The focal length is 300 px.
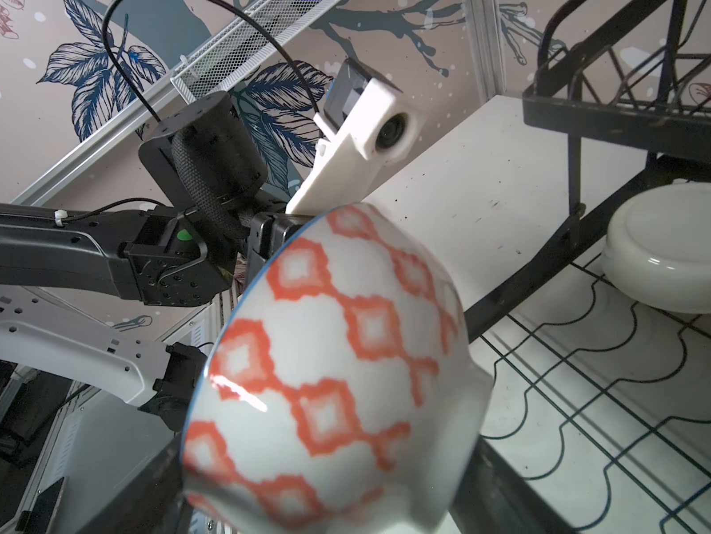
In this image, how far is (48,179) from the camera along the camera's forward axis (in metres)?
0.441

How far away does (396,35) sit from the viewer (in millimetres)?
585

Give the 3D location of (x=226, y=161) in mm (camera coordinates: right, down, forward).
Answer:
(-89, -67, 196)

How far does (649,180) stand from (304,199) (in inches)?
14.50

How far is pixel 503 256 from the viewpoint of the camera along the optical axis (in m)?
0.432

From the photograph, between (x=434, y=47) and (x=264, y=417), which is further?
(x=434, y=47)

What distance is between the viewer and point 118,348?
1.091 ft

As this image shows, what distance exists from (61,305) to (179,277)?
20.8 centimetres

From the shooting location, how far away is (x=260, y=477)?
0.216 ft

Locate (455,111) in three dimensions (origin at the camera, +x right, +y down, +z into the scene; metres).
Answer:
(0.229, -0.338, 0.719)

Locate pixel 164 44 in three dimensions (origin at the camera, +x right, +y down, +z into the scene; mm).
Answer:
(-305, -331, 444)

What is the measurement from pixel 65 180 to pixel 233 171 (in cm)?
47.5

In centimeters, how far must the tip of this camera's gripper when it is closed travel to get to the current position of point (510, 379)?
28.6

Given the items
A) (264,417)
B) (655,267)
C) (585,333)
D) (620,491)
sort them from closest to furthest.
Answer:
(264,417) → (620,491) → (655,267) → (585,333)

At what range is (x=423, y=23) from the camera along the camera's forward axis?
0.593 metres

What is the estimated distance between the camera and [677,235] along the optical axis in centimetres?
28.3

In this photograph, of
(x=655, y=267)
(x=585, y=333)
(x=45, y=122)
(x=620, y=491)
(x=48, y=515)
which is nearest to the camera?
(x=620, y=491)

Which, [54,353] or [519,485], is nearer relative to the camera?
[519,485]

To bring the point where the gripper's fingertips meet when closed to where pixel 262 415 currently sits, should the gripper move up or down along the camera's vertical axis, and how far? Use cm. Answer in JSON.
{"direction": "up", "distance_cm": 1.8}

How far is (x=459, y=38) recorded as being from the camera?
0.635 meters

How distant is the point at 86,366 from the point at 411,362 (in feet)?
1.287

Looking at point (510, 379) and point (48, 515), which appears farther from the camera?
point (48, 515)

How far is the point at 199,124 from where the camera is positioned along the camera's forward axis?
0.179 m

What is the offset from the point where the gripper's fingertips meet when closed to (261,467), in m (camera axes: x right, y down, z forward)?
(-0.011, -0.007, -0.029)

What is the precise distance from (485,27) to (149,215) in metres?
0.704

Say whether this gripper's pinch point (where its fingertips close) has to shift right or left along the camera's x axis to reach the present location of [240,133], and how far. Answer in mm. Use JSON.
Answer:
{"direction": "left", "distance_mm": 71}

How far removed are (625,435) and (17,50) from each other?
0.825 m
